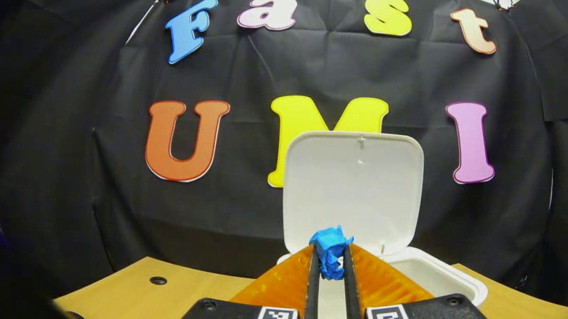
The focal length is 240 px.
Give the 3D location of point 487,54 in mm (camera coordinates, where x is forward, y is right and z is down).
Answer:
(541, 760, -465)

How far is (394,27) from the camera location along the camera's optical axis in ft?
2.119

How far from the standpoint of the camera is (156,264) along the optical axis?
1.995 ft

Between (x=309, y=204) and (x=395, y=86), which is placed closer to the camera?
(x=309, y=204)

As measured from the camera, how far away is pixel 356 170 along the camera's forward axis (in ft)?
0.941

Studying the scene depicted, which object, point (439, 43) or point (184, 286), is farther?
point (439, 43)

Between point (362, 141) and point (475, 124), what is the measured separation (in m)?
0.573

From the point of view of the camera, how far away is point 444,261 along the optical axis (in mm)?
571

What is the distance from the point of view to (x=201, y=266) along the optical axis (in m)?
0.623

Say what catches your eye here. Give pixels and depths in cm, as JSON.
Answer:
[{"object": "blue crumpled paper", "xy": [330, 248], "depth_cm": 13.3}, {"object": "white garbage bin", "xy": [444, 279], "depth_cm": 17.9}]

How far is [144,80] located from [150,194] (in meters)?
0.470

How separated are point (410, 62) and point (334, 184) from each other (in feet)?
2.116

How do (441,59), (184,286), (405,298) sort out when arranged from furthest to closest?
(441,59)
(184,286)
(405,298)

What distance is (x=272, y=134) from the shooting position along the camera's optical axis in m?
0.664

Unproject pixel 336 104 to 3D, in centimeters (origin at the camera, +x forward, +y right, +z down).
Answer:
(65.4, 15.2, -18.7)

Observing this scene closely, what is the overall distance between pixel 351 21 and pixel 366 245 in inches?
31.74

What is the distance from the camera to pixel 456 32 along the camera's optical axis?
596mm

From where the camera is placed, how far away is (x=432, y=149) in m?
0.583
